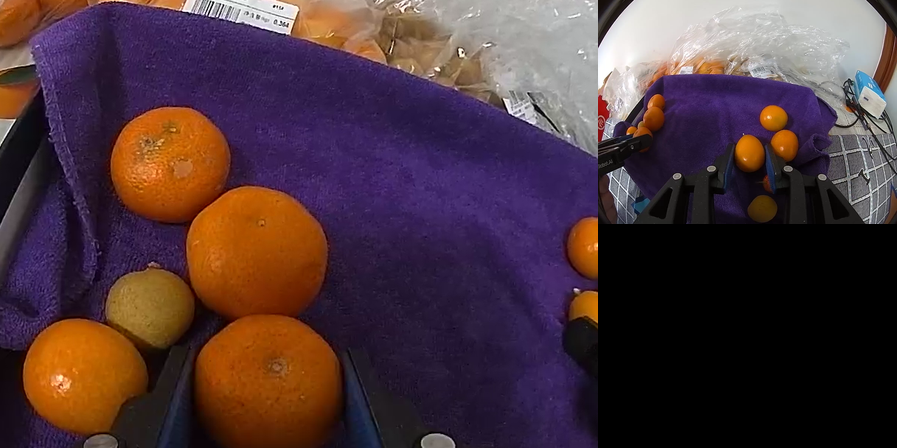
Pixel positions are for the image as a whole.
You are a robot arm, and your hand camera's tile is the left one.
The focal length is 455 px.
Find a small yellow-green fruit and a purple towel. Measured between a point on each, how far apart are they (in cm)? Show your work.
Small yellow-green fruit: pixel (151, 308), depth ≈ 11.9 cm
Purple towel: pixel (423, 205), depth ≈ 19.7 cm
Offset across the image ≈ 10.8 cm
Depth offset = 19.7 - 11.9 = 7.8 cm
Total distance = √(offset across the image² + depth offset²) = √(10.8² + 7.8²) = 13.3 cm
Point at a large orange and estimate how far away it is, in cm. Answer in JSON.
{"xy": [268, 385], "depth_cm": 9.8}
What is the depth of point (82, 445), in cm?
7.4
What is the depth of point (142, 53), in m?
0.180
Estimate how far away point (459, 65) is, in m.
0.227
